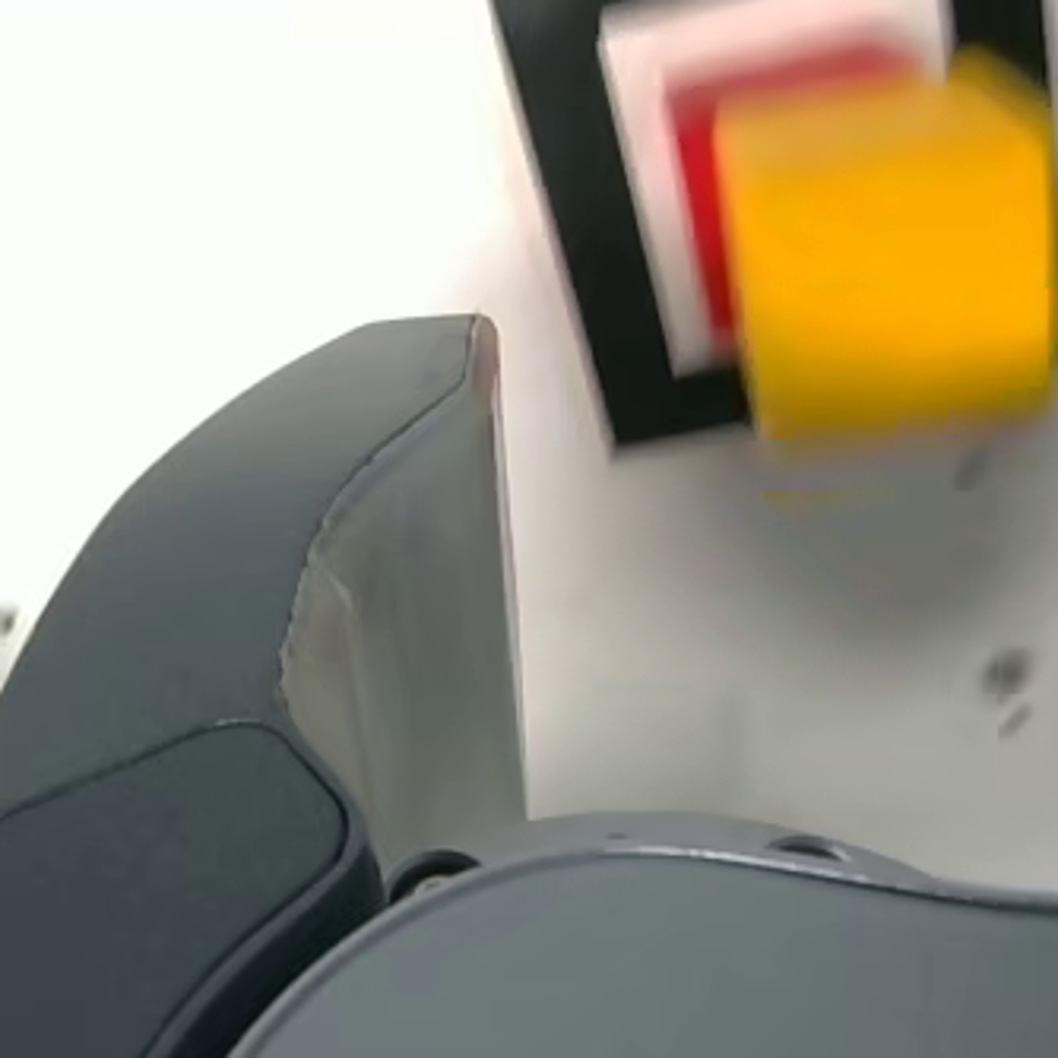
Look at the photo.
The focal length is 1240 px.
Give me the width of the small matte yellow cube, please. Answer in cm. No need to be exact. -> 4 centimetres.
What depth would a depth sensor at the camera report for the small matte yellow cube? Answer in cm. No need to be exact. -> 16 centimetres.
